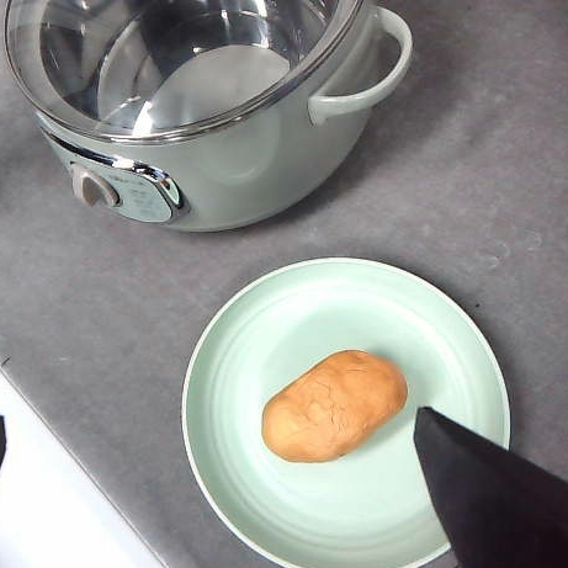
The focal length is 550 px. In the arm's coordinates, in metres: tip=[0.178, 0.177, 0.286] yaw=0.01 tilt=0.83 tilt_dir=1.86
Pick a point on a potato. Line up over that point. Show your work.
Potato: pixel (335, 404)
Spot straight below the gripper: (328, 504)
Offset right in the picture ≈ 0.014 m
Offset up in the picture ≈ 0.051 m
Picture right, in the arm's axes = (cos(yaw), sin(yaw)) = (cos(0.01), sin(0.01)) = (1.000, 0.010)
Picture up, in the arm's axes = (-sin(yaw), cos(yaw)) = (-0.010, 1.000)
Move = offset right × picture right + offset up × picture up = 0.014 × (1.000, 0.010) + 0.051 × (-0.010, 1.000) = (0.013, 0.051) m
Target = tip + move = (0.178, 0.177) + (0.013, 0.051) = (0.191, 0.228) m
Distance to move = √(0.013² + 0.051²) = 0.053 m
Lined up already (within 0.02 m)? 0.053 ≥ 0.02, so no
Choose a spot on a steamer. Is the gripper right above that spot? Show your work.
Steamer: pixel (237, 160)
Spot straight below the gripper: (328, 504)
Offset right in the picture ≈ -0.029 m
Offset up in the picture ≈ 0.191 m
Picture right, in the arm's axes = (cos(yaw), sin(yaw)) = (cos(0.01), sin(0.01)) = (1.000, 0.010)
Picture up, in the arm's axes = (-sin(yaw), cos(yaw)) = (-0.010, 1.000)
Move = offset right × picture right + offset up × picture up = -0.029 × (1.000, 0.010) + 0.191 × (-0.010, 1.000) = (-0.031, 0.191) m
Target = tip + move = (0.178, 0.177) + (-0.031, 0.191) = (0.147, 0.368) m
Distance to move = √((-0.031)² + 0.191²) = 0.193 m
Lined up (within 0.02 m)? 0.193 ≥ 0.02, so no
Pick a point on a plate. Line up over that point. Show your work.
Plate: pixel (261, 493)
Spot straight below the gripper: (328, 504)
Offset right in the picture ≈ -0.042 m
Offset up in the picture ≈ 0.006 m
Picture right, in the arm's axes = (cos(yaw), sin(yaw)) = (cos(0.01), sin(0.01)) = (1.000, 0.010)
Picture up, in the arm's axes = (-sin(yaw), cos(yaw)) = (-0.010, 1.000)
Move = offset right × picture right + offset up × picture up = -0.042 × (1.000, 0.010) + 0.006 × (-0.010, 1.000) = (-0.042, 0.006) m
Target = tip + move = (0.178, 0.177) + (-0.042, 0.006) = (0.136, 0.183) m
Distance to move = √((-0.042)² + 0.006²) = 0.042 m
Lined up already (within 0.02 m)? 0.042 ≥ 0.02, so no
